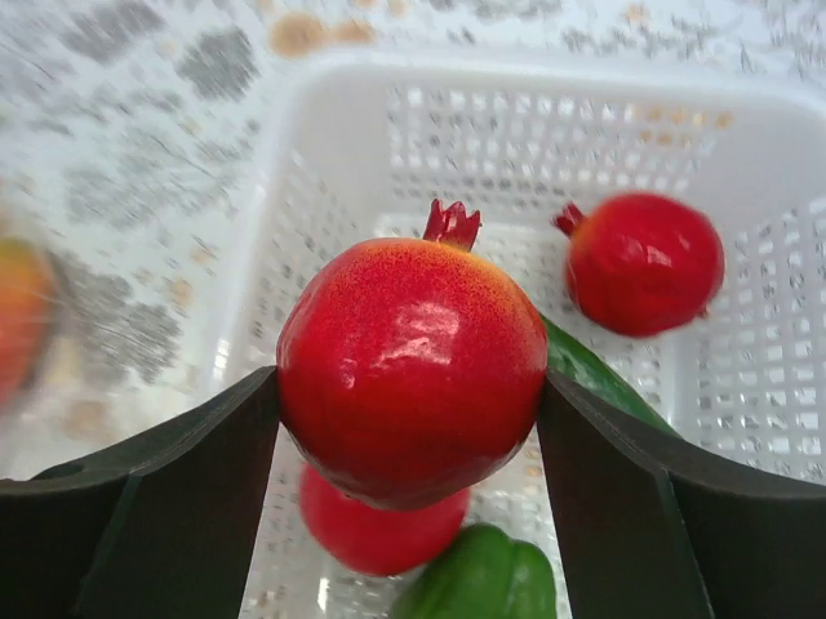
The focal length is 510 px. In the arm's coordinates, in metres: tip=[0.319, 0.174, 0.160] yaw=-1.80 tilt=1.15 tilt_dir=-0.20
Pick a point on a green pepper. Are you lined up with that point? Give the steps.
Green pepper: pixel (488, 577)
Going straight down, the gripper lands at: (408, 380)
Gap right in the picture ≈ 0.030 m
Gap up in the picture ≈ -0.071 m
Picture right, in the arm's axes = (cos(yaw), sin(yaw)) = (cos(-1.80), sin(-1.80)) = (-0.227, -0.974)
Picture up, in the arm's axes = (-sin(yaw), cos(yaw)) = (0.974, -0.227)
Move = gap right · picture right + gap up · picture up = 0.030 · (-0.227, -0.974) + (-0.071) · (0.974, -0.227) = (-0.076, -0.013) m
New position = tip + move = (0.319, 0.174) + (-0.076, -0.013) = (0.243, 0.161) m
Distance to move = √((-0.076)² + (-0.013)²) = 0.077 m
Lined up (within 0.02 m)? 0.077 ≥ 0.02, so no
